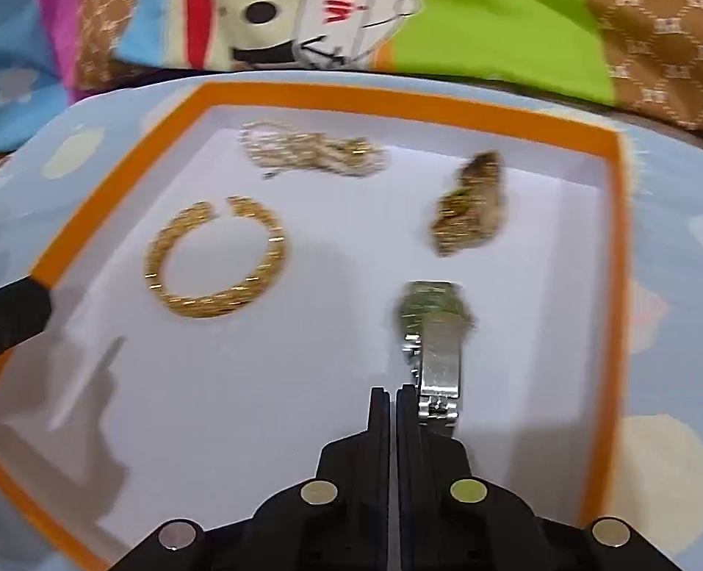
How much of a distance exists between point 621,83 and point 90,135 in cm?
37.2

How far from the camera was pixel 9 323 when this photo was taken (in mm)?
109

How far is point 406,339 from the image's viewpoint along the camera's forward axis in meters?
0.147

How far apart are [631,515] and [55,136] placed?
1.376 ft

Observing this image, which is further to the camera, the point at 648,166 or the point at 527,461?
the point at 648,166

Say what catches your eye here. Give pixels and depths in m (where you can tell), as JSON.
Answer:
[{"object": "silver watch", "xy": [438, 345], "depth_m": 0.134}, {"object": "pearl bracelet", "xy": [312, 151]}, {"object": "gold bangle", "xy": [217, 258]}, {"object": "orange-rimmed white box", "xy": [613, 238]}]

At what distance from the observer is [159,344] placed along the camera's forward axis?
16.1 centimetres

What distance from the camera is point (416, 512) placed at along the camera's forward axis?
72mm

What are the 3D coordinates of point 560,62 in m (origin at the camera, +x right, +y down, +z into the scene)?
(0.138, -0.152, 0.258)

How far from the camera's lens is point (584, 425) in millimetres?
119

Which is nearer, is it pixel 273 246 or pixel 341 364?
pixel 341 364

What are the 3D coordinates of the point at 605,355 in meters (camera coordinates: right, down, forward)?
(0.074, 0.021, 0.118)

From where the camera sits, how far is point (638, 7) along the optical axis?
21.0cm

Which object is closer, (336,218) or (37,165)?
(336,218)

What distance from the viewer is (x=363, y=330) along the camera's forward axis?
15.4 cm

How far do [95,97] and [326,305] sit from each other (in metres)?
0.324

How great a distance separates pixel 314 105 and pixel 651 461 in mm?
202

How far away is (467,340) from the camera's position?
5.71 inches
